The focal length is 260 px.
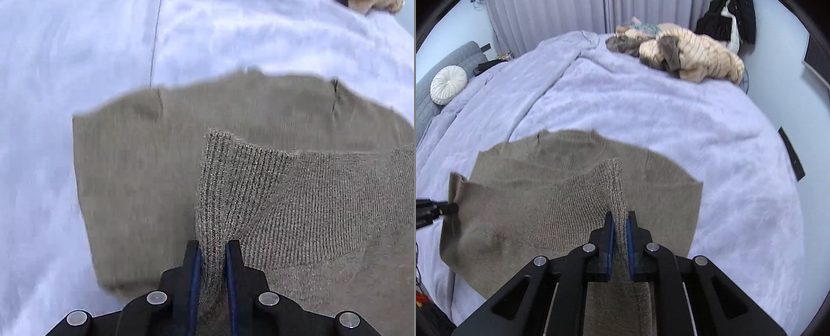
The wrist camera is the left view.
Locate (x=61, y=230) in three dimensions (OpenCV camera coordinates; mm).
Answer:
(-122, 50, 188)

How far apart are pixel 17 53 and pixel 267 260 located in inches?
13.97

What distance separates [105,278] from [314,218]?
15.3 cm

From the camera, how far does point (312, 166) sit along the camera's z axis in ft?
0.48

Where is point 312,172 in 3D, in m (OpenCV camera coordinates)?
(0.063, 0.002, 0.146)

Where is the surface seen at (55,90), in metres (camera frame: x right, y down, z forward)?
(-0.164, -0.086, 0.240)

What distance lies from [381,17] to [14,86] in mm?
823

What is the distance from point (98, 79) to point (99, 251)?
0.18 meters

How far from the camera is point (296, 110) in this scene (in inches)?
11.05

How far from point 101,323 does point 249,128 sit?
0.22 m

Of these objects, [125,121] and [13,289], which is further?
[125,121]

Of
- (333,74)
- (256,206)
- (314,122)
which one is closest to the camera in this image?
(256,206)

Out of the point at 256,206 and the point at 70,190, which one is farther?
the point at 70,190

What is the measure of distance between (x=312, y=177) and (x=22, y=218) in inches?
9.07

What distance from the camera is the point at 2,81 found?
0.733 ft

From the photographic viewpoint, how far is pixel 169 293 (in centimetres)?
7.6

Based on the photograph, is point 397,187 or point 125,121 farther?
point 125,121

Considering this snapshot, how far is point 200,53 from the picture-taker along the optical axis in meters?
0.30

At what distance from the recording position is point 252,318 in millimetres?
68

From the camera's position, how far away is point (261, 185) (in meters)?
0.14

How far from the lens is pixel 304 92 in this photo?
29.3 cm

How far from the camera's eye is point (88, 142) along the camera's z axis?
222 millimetres

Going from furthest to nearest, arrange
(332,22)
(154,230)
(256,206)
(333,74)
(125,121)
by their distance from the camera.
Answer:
1. (332,22)
2. (333,74)
3. (125,121)
4. (154,230)
5. (256,206)
